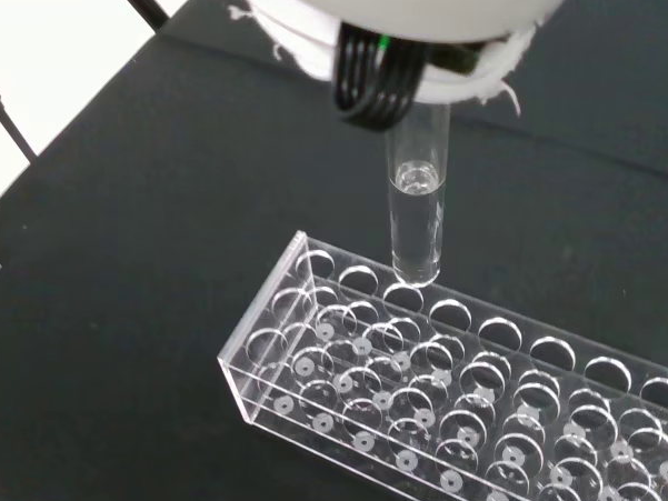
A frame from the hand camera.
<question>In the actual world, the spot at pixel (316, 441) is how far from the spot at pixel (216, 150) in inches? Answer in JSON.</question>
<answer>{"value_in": 8.8}</answer>
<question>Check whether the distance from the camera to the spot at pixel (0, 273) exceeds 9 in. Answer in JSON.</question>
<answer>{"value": true}</answer>
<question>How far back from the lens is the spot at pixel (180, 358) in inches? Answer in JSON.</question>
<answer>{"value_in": 15.4}</answer>
